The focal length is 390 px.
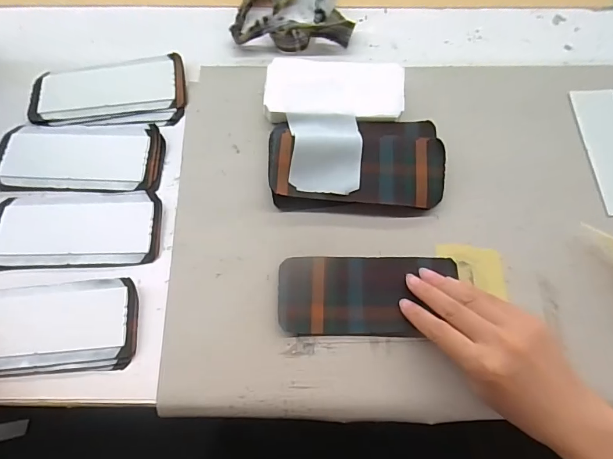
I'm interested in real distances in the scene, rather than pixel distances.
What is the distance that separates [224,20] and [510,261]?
1.366 ft

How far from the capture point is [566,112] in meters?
0.426

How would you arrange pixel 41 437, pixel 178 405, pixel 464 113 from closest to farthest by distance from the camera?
pixel 178 405 < pixel 464 113 < pixel 41 437

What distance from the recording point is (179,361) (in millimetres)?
345

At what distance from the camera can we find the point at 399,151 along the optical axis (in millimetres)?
394

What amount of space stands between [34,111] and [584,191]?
587mm

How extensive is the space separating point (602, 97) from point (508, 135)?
0.114m

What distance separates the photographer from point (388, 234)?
15.03 inches

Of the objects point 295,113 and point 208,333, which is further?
point 295,113

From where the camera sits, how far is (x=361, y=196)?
1.248 feet

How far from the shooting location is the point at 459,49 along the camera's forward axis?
46.1 cm

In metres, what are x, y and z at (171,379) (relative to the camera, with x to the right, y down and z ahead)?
(-0.118, 0.131, 0.339)

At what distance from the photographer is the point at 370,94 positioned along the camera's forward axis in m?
0.415

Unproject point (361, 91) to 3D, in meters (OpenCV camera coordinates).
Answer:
(0.059, -0.148, 0.417)

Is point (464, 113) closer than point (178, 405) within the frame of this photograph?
No

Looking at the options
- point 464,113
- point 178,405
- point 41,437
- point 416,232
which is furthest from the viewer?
point 41,437

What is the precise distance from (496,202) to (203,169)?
30.5 cm

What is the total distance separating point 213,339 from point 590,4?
0.591m

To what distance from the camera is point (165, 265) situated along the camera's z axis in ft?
1.234

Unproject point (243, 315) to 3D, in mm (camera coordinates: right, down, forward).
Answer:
(-58, 80, 359)

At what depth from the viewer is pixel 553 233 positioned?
0.378 meters

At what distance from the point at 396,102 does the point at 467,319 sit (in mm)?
233

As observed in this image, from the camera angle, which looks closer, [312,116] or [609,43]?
[312,116]
